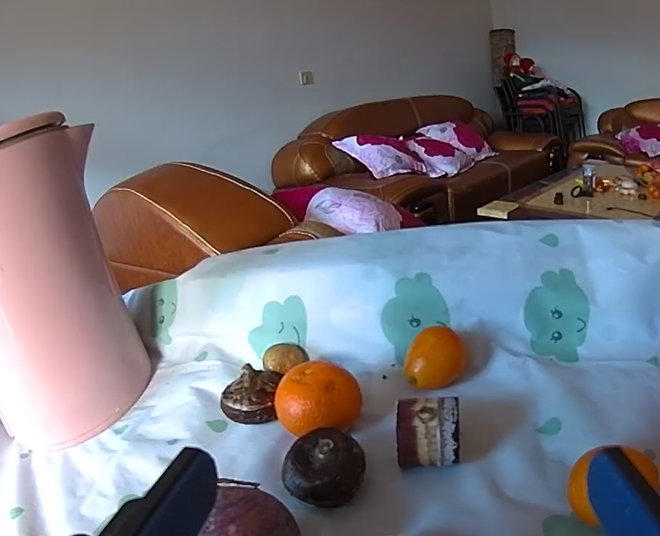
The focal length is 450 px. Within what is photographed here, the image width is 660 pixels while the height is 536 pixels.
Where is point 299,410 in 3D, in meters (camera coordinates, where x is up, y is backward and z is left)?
(-0.071, -0.219, 0.017)

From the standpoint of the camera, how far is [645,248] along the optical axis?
25.0 cm

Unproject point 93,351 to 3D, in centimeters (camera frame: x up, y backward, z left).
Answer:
(-5.2, -27.6, 16.6)

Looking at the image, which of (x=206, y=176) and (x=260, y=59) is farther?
(x=260, y=59)

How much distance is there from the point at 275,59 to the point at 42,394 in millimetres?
2686

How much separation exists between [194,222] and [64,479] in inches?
37.03

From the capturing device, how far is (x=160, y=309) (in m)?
0.360

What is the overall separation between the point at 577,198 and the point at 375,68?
2.008 meters

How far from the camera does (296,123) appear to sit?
2.742 metres

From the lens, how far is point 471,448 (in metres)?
0.200

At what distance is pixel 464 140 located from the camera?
2.902 m

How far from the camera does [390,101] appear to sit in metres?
2.978

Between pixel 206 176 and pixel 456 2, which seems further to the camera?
pixel 456 2

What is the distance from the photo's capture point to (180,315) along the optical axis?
34.6 centimetres

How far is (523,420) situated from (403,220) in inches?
50.72

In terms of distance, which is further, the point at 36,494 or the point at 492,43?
the point at 492,43

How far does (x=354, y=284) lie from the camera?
30.1 cm
